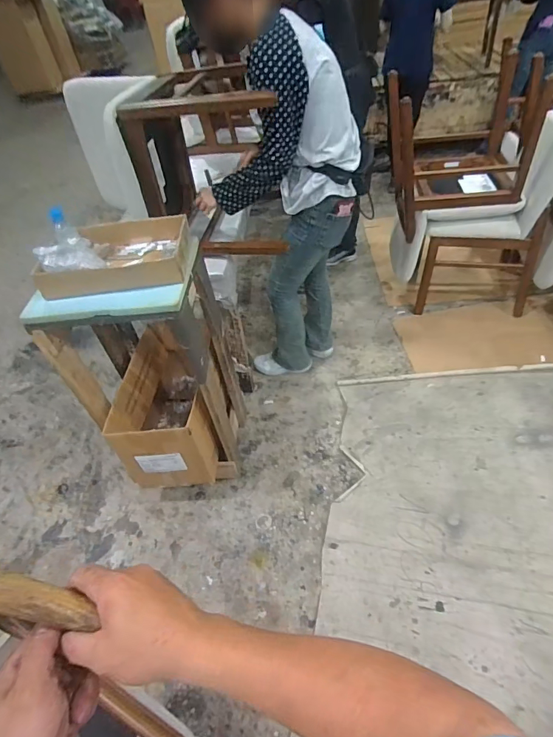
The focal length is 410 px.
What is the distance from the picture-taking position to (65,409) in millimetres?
1944

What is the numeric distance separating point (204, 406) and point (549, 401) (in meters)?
1.41

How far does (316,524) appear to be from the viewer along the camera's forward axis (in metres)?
1.43

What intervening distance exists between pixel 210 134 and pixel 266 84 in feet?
3.89

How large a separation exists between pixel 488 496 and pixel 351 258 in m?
1.67

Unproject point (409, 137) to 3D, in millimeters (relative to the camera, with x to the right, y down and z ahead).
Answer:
(520, -901, 1630)

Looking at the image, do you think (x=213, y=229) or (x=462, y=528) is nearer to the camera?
(x=462, y=528)

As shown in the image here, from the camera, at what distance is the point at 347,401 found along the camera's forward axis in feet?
5.86

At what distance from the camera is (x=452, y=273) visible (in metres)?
2.19

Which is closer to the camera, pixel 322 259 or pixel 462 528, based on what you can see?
pixel 462 528

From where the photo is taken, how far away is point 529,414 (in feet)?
5.39

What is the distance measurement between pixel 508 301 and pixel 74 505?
226.8cm

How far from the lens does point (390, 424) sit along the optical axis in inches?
66.65

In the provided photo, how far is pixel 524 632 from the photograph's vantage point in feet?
3.69

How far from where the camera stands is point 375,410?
5.721 feet

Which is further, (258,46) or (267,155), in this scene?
(267,155)

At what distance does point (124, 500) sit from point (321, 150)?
1405 millimetres

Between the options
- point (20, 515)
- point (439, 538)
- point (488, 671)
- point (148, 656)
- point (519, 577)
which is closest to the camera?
point (148, 656)

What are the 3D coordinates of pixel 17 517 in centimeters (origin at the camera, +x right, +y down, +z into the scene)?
(-94.6, 54.8, 152.1)

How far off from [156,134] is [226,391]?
3.019ft

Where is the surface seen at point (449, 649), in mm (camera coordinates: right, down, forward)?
(484, 784, 1117)

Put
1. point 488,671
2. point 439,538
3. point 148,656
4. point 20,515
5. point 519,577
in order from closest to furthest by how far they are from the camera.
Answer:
point 148,656, point 488,671, point 519,577, point 439,538, point 20,515

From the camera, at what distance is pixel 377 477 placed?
1527mm
